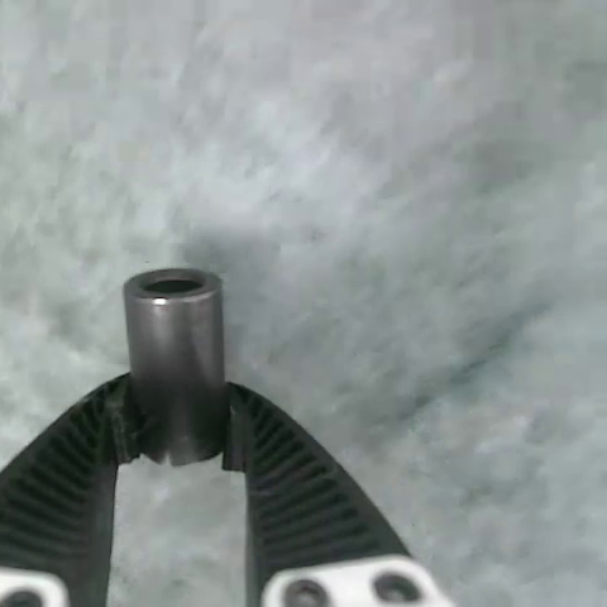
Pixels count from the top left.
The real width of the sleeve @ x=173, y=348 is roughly 2 centimetres.
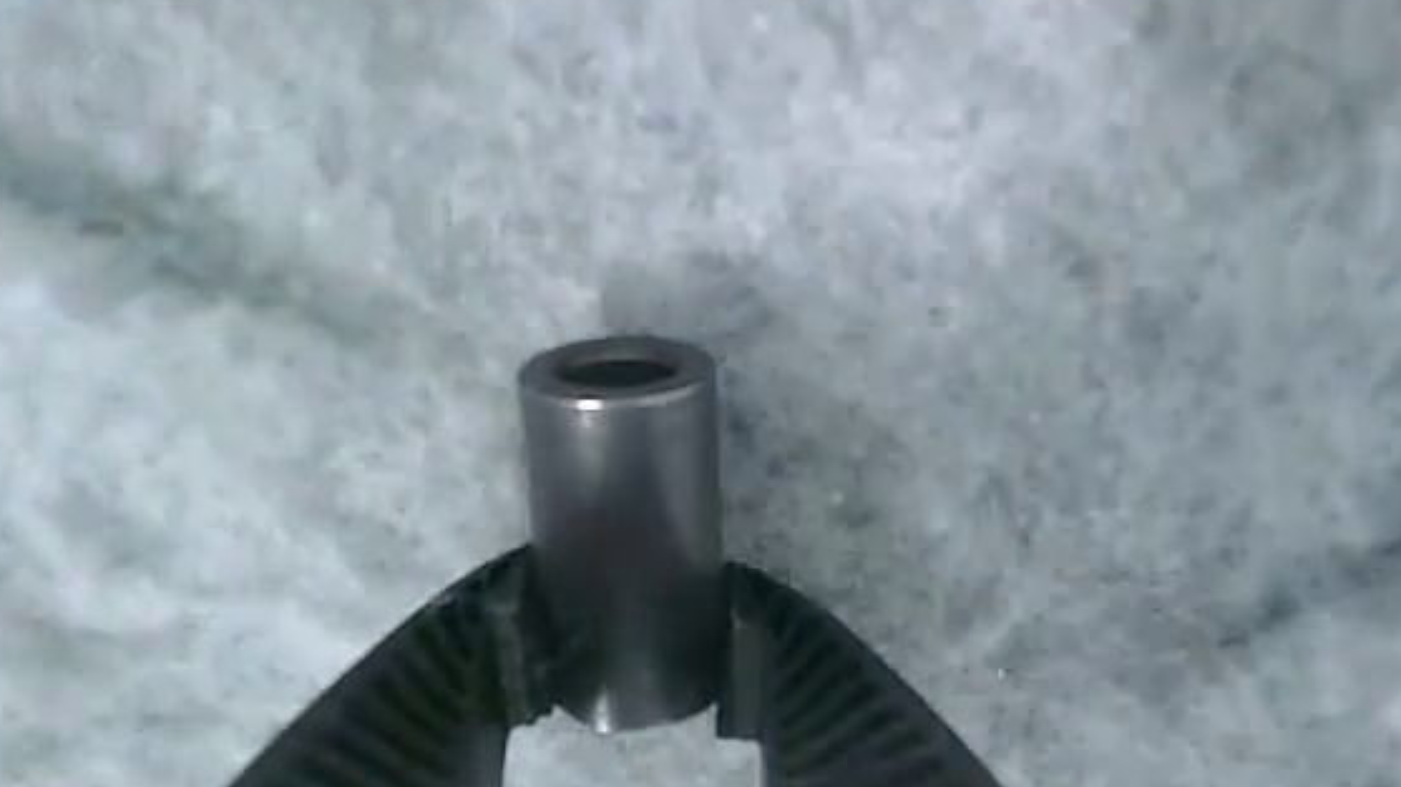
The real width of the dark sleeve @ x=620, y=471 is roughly 2 centimetres.
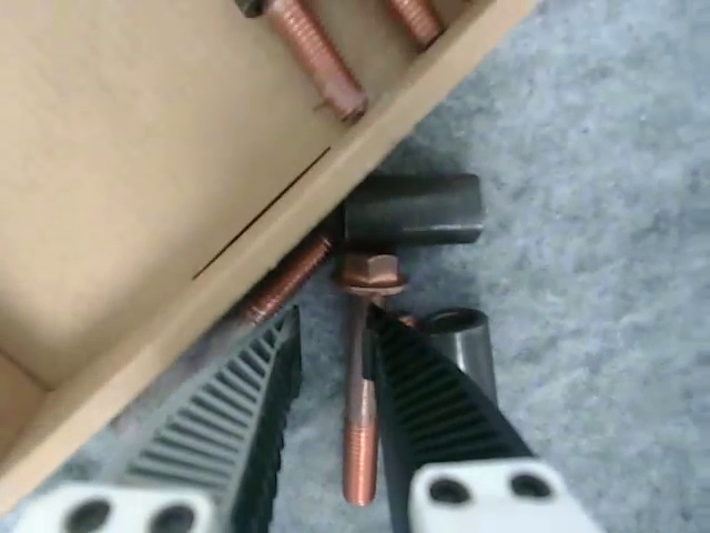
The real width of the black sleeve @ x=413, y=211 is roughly 2 centimetres.
